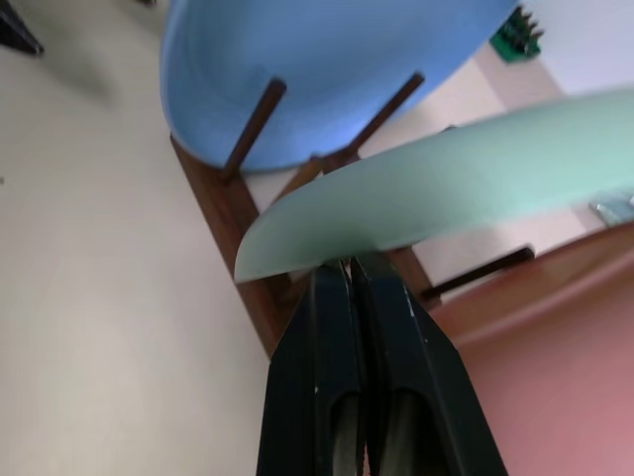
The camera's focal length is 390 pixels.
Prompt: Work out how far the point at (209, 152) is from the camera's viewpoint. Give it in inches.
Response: Its depth is about 8.1 in.

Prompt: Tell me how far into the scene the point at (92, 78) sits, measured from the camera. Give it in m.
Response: The camera is 0.235 m from the point at (92, 78).

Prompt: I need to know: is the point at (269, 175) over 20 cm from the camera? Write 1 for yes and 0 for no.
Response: 1

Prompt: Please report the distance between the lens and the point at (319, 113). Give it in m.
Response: Close to 0.258 m.

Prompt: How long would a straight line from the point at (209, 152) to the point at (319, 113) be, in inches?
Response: That's roughly 3.4 in.

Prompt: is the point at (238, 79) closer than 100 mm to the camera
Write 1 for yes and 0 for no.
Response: 0

